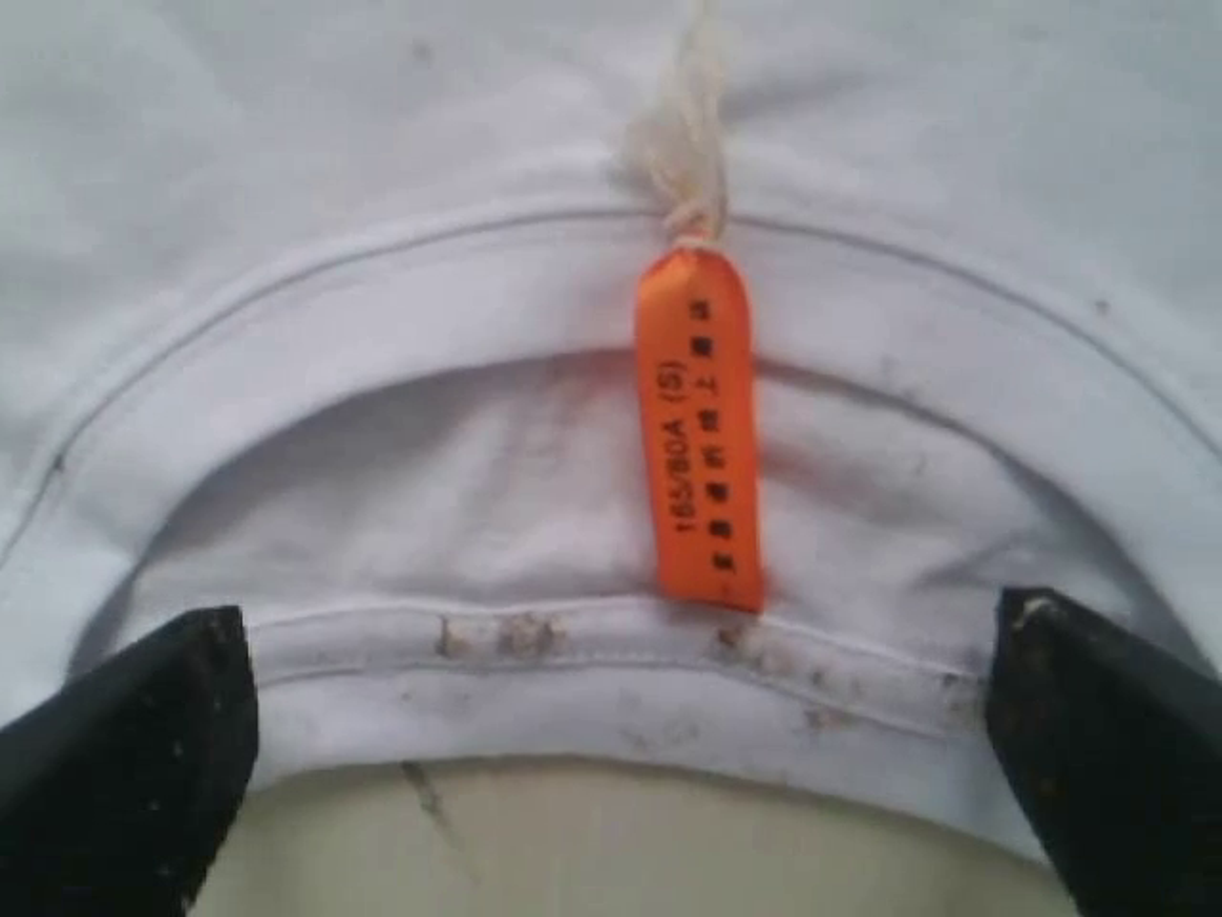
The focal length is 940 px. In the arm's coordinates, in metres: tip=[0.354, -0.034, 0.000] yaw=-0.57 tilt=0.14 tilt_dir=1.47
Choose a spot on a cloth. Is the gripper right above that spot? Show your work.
Cloth: pixel (329, 247)
Going straight down, the gripper lands at: (624, 617)
Gap right in the picture ≈ -0.041 m
Gap up in the picture ≈ 0.051 m
Picture right, in the arm's axes = (cos(yaw), sin(yaw)) = (cos(-0.57), sin(-0.57)) = (0.842, -0.540)
Picture up, in the arm's axes = (-sin(yaw), cos(yaw)) = (0.540, 0.842)
Move = gap right · picture right + gap up · picture up = -0.041 · (0.842, -0.540) + 0.051 · (0.540, 0.842) = (-0.007, 0.065) m
Target = tip + move = (0.354, -0.034) + (-0.007, 0.065) = (0.347, 0.031) m
Length of the move = √((-0.007)² + 0.065²) = 0.065 m
Lined up (within 0.02 m)? 0.065 ≥ 0.02, so no
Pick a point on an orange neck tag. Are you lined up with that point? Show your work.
Orange neck tag: pixel (694, 310)
Going straight down, the gripper lands at: (624, 617)
Gap right in the picture ≈ 0.008 m
Gap up in the picture ≈ 0.045 m
Picture right, in the arm's axes = (cos(yaw), sin(yaw)) = (cos(-0.57), sin(-0.57)) = (0.842, -0.540)
Picture up, in the arm's axes = (-sin(yaw), cos(yaw)) = (0.540, 0.842)
Move = gap right · picture right + gap up · picture up = 0.008 · (0.842, -0.540) + 0.045 · (0.540, 0.842) = (0.031, 0.034) m
Target = tip + move = (0.354, -0.034) + (0.031, 0.034) = (0.385, 0.000) m
Length of the move = √(0.031² + 0.034²) = 0.046 m
Lined up (within 0.02 m)? 0.046 ≥ 0.02, so no
